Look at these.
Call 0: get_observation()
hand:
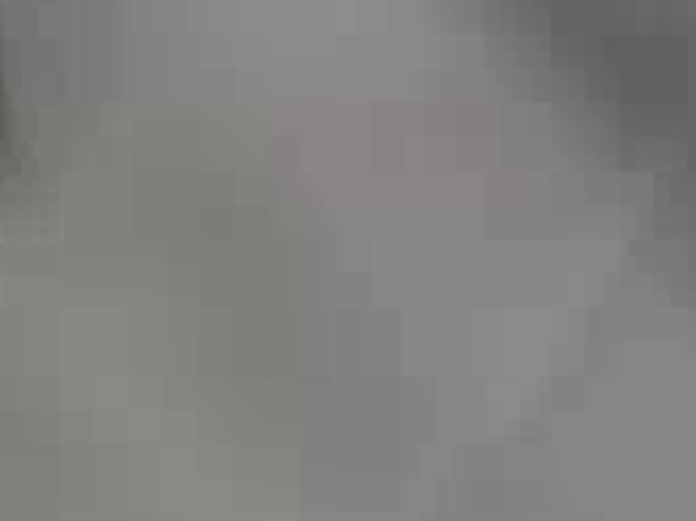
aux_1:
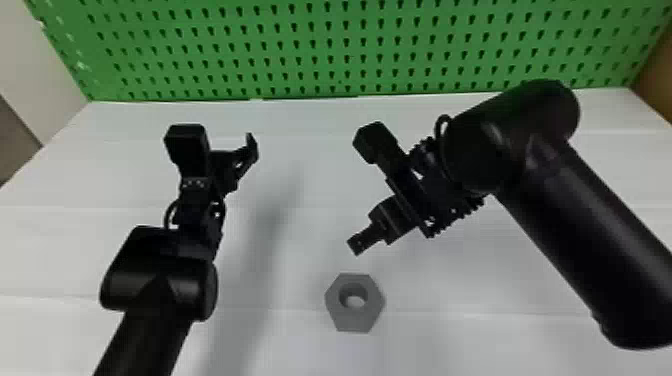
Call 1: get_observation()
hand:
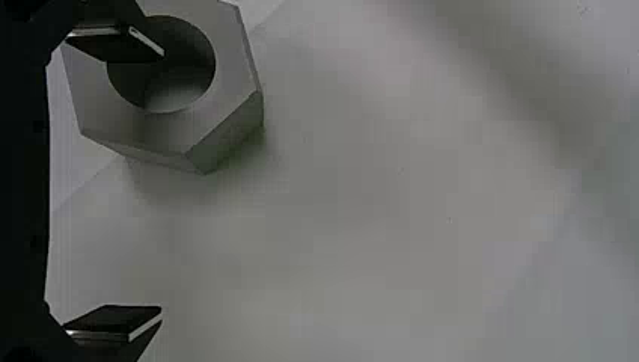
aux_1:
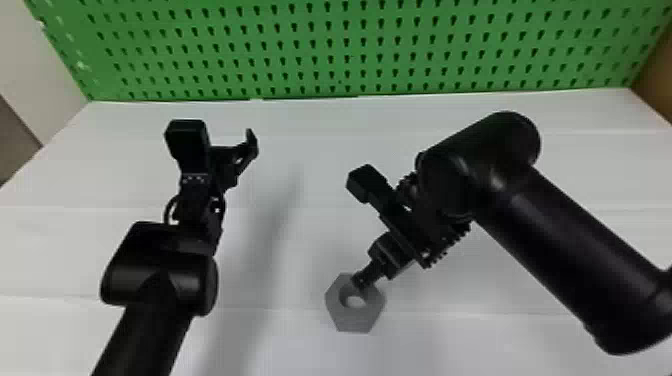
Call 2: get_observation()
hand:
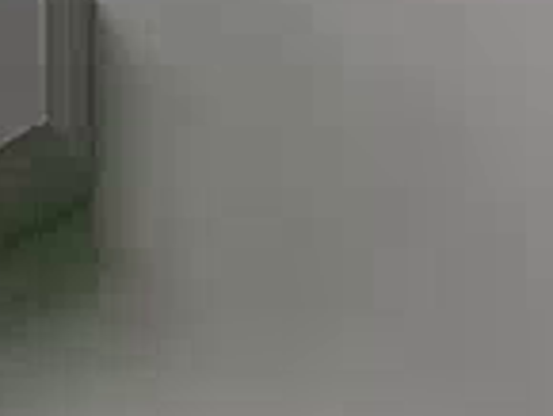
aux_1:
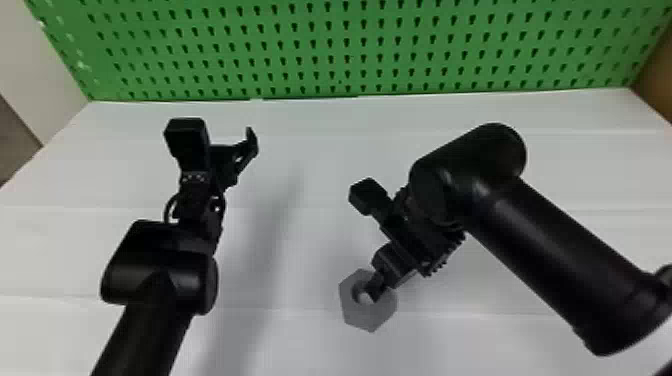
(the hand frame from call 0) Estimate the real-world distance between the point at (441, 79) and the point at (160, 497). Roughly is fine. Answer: Close to 17 centimetres.
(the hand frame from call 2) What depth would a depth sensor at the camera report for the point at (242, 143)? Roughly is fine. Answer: Looks like 20 centimetres.
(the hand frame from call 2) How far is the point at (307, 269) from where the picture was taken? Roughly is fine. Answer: Roughly 19 centimetres.
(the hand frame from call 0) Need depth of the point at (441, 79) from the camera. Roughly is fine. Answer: Its depth is about 33 centimetres.
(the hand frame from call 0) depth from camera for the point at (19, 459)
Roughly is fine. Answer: 27 centimetres, roughly.
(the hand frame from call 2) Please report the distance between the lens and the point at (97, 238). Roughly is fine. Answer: The camera is 19 centimetres from the point at (97, 238).
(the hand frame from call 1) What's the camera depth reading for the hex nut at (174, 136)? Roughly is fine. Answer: The depth is 16 centimetres.
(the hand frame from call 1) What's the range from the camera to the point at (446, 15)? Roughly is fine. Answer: About 26 centimetres from the camera.
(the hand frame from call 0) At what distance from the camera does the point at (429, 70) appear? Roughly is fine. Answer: I'd estimate 33 centimetres.
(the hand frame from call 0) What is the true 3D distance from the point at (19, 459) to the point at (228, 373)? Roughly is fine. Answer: Approximately 7 centimetres.
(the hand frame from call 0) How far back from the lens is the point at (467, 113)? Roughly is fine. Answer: Looks like 33 centimetres.
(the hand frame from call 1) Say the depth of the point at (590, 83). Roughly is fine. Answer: Around 26 centimetres.
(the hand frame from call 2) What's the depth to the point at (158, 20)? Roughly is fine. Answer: Around 20 centimetres.
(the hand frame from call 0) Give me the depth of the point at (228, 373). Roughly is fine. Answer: It's roughly 29 centimetres from the lens.
